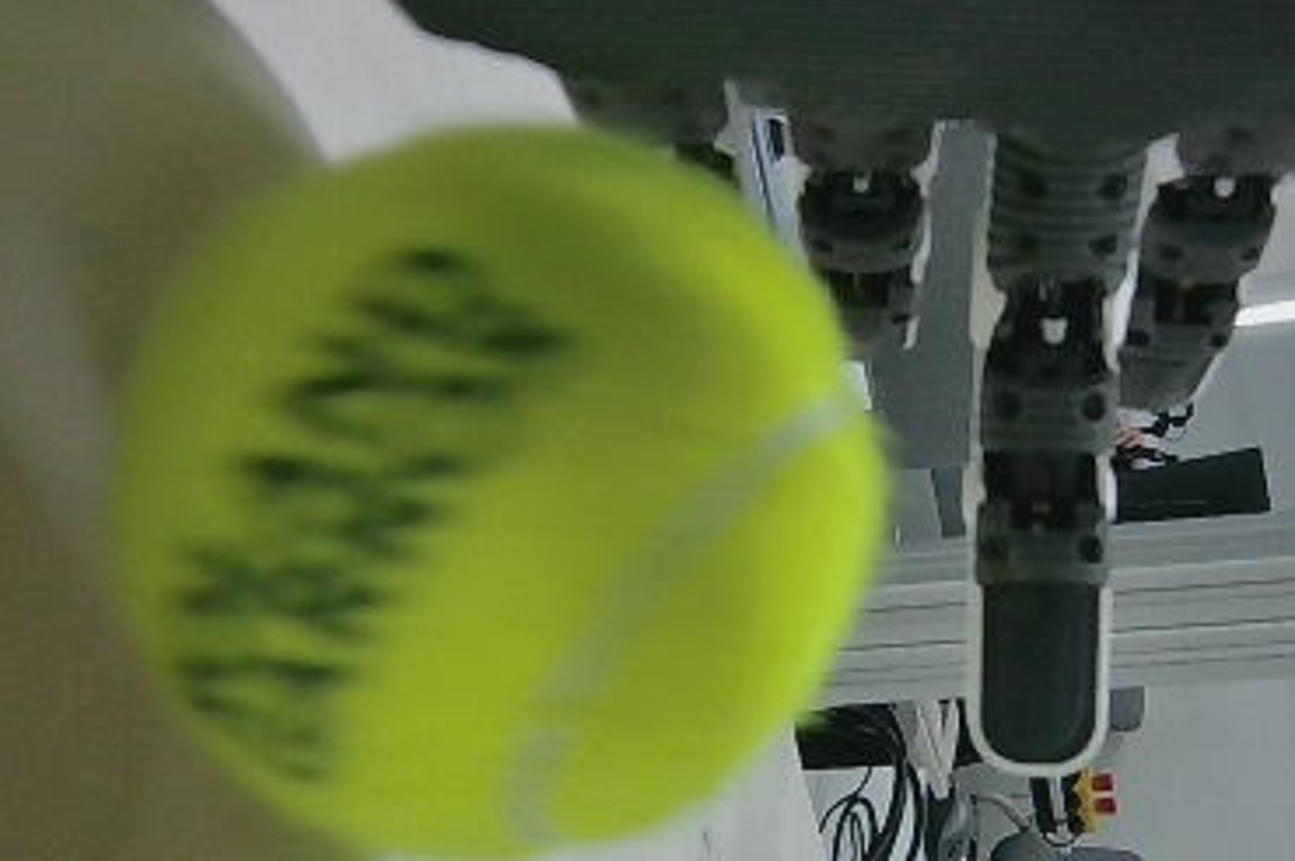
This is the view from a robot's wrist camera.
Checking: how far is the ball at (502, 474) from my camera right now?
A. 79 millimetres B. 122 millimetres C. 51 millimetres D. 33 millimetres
B.

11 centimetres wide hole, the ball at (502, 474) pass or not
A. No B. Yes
B.

